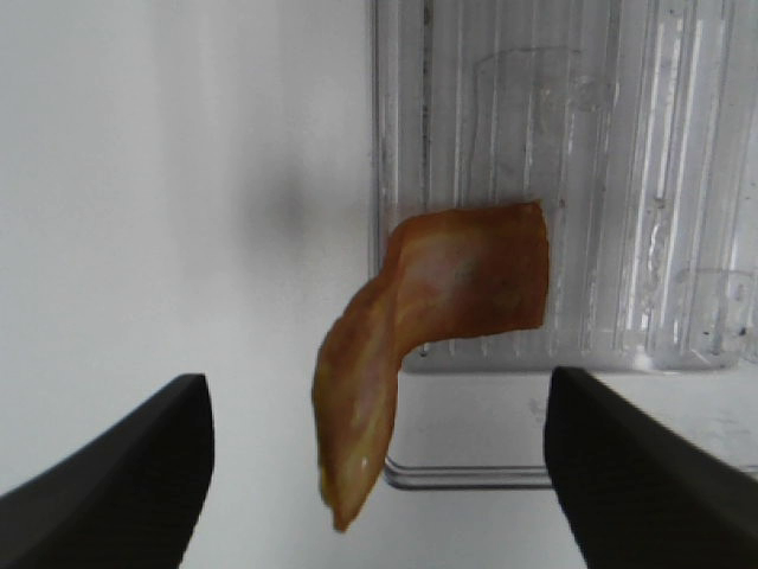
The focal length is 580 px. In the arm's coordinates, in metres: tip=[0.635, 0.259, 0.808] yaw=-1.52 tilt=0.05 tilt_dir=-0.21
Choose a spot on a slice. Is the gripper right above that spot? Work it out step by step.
Slice: at (464, 272)
Going straight down, the gripper lands at: (376, 409)
Error right in the image ≈ 0.030 m
Error up in the image ≈ 0.005 m
Image right, in the arm's axes = (cos(yaw), sin(yaw)) = (cos(-1.52), sin(-1.52)) = (0.051, -0.999)
Image up, in the arm's axes = (-sin(yaw), cos(yaw)) = (0.999, 0.051)
Move = error right × image right + error up × image up = 0.030 × (0.051, -0.999) + 0.005 × (0.999, 0.051) = (0.007, -0.030) m
Goal = tip + move = (0.635, 0.259) + (0.007, -0.030) = (0.642, 0.229) m
Length of the move = √(0.007² + (-0.030)²) = 0.031 m
Lined up (within 0.02 m)? 0.031 ≥ 0.02, so no
